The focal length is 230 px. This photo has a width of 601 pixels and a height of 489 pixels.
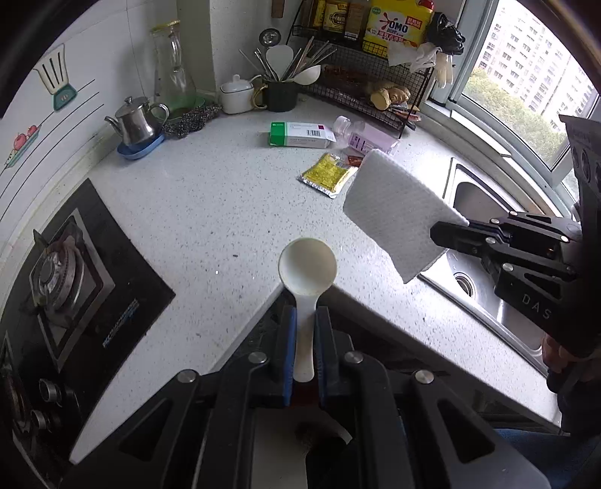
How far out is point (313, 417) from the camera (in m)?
0.828

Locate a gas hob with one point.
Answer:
[74,278]

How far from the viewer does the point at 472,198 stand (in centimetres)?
46.8

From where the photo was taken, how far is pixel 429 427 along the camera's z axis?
0.139 feet

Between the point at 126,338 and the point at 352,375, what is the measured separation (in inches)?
11.53

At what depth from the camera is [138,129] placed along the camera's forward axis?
325 mm

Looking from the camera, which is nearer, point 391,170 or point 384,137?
point 391,170

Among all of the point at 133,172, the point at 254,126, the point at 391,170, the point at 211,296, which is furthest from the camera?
the point at 254,126

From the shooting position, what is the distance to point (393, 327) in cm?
27.1

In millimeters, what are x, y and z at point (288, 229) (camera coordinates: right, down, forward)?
(-21, -35, 318)

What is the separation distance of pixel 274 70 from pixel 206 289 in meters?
0.505

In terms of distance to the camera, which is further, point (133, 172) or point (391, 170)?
point (133, 172)

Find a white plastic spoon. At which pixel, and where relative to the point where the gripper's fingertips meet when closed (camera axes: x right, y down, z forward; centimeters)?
(307,265), offset (0.3, -2.8, -0.3)

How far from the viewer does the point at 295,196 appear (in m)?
0.346

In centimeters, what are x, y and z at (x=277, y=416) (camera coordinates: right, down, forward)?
(-11.4, 71.0, 81.9)

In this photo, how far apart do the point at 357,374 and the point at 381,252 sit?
0.877 ft

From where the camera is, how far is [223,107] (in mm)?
430

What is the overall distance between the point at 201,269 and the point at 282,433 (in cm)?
92.0

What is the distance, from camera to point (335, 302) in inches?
12.34
